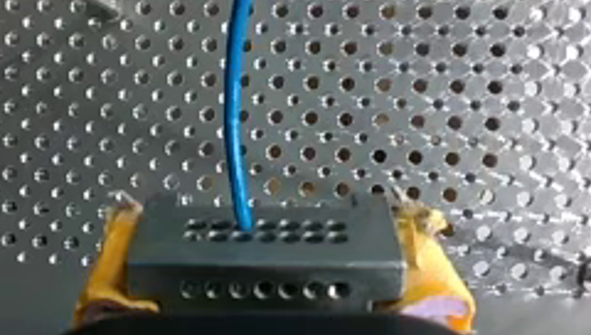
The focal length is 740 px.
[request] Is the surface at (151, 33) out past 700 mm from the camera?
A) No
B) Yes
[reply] A)
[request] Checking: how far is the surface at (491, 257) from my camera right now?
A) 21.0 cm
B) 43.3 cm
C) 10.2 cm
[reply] B)
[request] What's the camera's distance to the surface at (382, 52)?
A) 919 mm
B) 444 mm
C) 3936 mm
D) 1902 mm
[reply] B)
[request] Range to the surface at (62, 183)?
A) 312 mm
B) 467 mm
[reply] B)
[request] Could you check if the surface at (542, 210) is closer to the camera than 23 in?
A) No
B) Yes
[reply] B)
